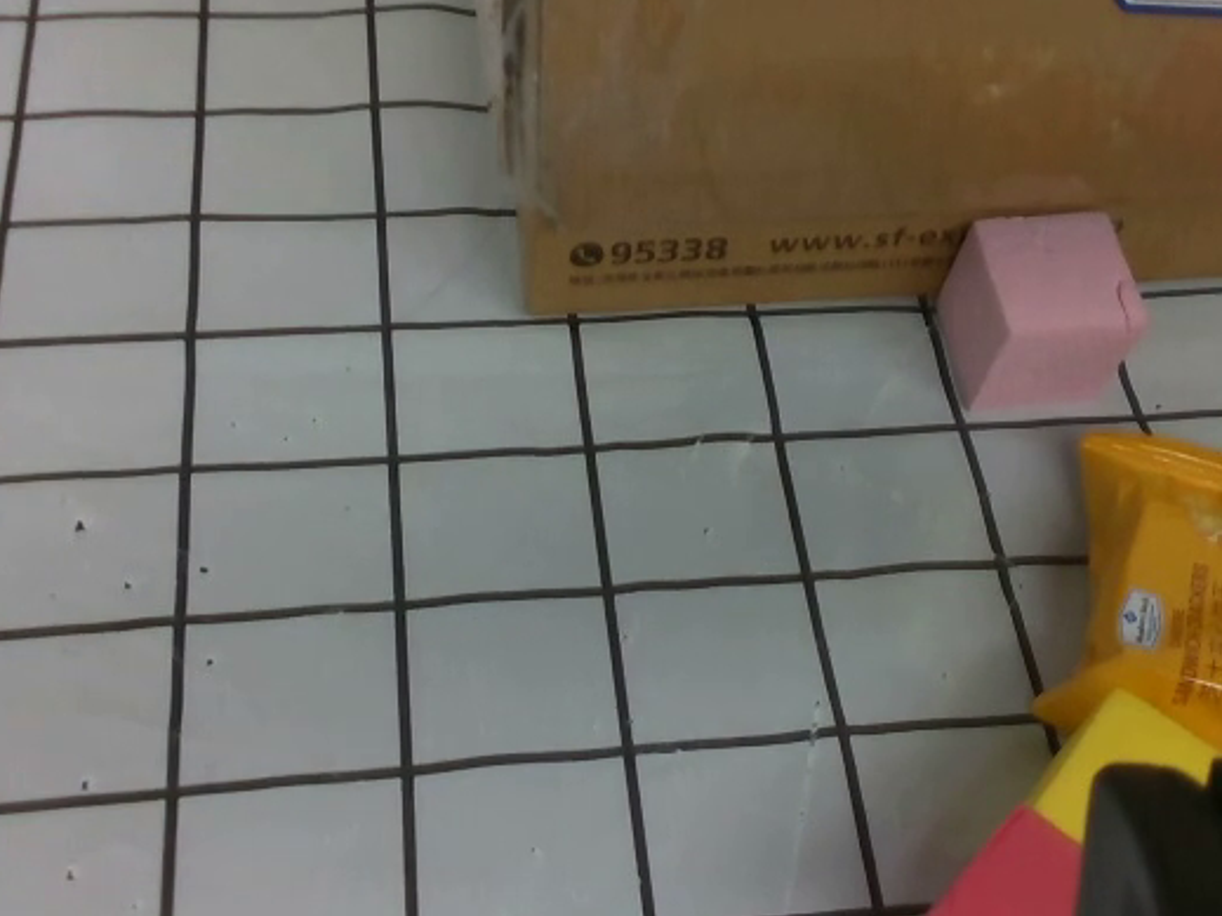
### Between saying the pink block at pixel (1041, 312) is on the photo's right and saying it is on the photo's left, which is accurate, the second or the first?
the first

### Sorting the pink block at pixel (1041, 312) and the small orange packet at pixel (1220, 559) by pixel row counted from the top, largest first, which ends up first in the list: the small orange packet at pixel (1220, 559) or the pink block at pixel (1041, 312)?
the small orange packet

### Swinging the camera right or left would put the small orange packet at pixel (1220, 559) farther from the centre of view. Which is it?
left

